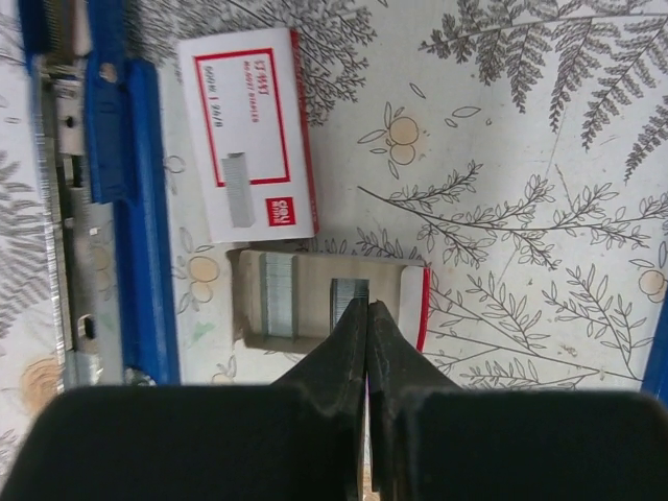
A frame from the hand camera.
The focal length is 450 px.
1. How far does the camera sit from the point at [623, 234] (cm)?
15 cm
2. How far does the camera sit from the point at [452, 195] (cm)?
16 cm
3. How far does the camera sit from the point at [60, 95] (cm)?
15 cm
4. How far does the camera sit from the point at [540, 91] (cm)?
14 cm
